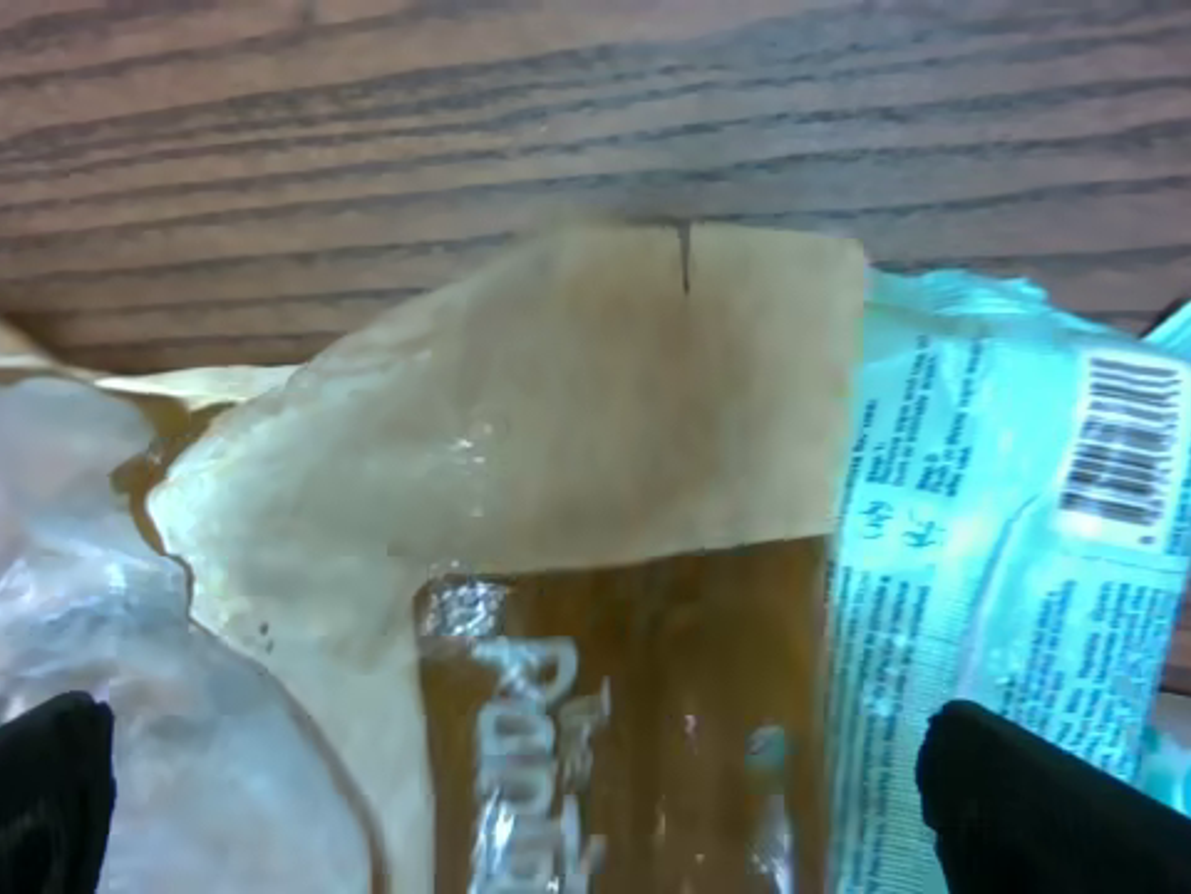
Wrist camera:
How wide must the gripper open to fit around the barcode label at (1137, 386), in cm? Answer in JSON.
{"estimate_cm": 1.6}
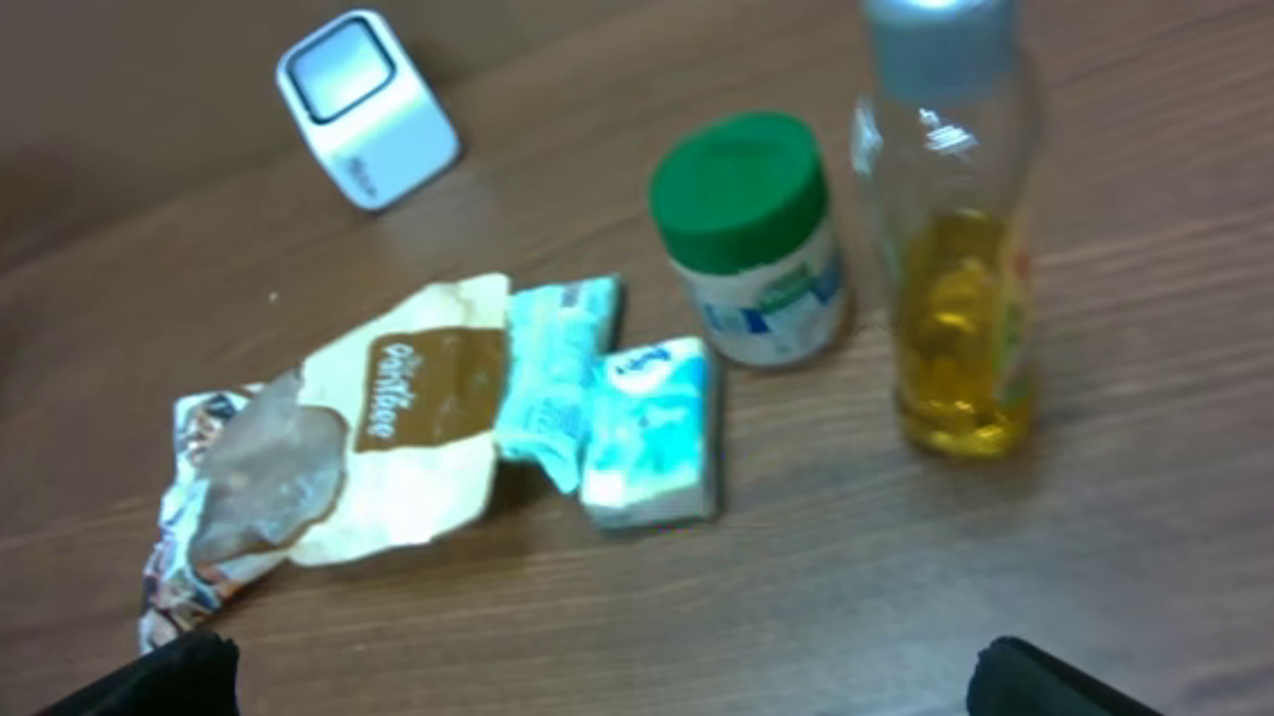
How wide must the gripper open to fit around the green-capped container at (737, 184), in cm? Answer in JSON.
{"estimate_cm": 5.9}
